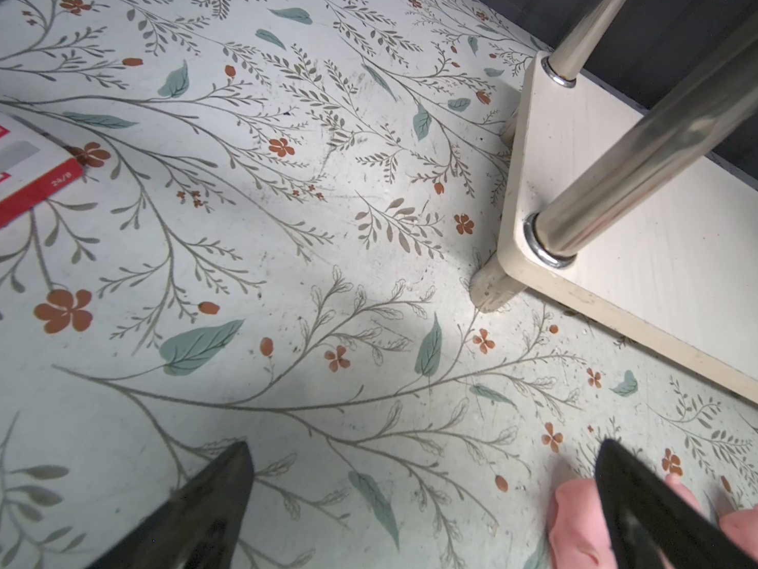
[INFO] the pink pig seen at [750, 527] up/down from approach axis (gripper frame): down by 13.0 centimetres
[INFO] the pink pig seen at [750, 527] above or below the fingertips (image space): below
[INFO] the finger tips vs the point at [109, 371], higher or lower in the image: lower
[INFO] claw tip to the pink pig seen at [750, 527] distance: 23.6 centimetres
